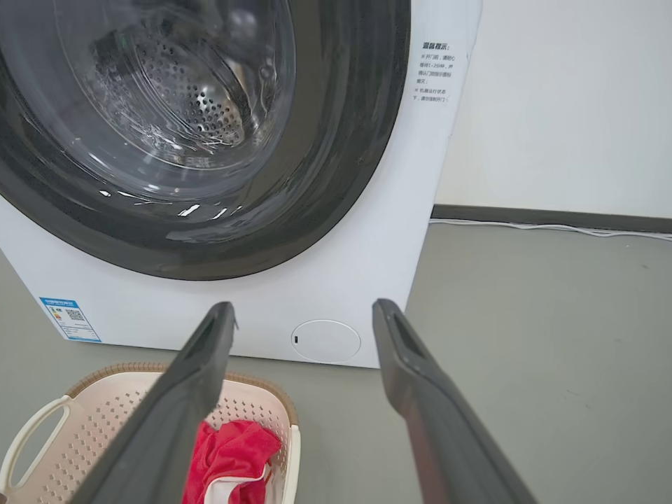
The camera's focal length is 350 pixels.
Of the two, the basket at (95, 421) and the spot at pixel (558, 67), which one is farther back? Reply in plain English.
Checking the basket at (95, 421) against the spot at pixel (558, 67), the farther from the camera turns out to be the spot at pixel (558, 67).
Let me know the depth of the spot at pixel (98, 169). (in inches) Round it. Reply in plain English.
The estimated depth of the spot at pixel (98, 169) from the camera is 15 inches.
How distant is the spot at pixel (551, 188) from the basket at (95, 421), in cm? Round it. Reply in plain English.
Straight-line distance, the basket at (95, 421) to the spot at pixel (551, 188): 96 centimeters.
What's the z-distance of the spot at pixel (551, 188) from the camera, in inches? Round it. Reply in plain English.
From where the picture was taken, the spot at pixel (551, 188) is about 32 inches away.
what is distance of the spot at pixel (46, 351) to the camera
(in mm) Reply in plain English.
From where the picture was taken, the spot at pixel (46, 351) is about 567 millimeters away.
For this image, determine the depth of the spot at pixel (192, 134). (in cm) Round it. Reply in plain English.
Relative to the camera, the spot at pixel (192, 134) sits at a depth of 37 centimeters.
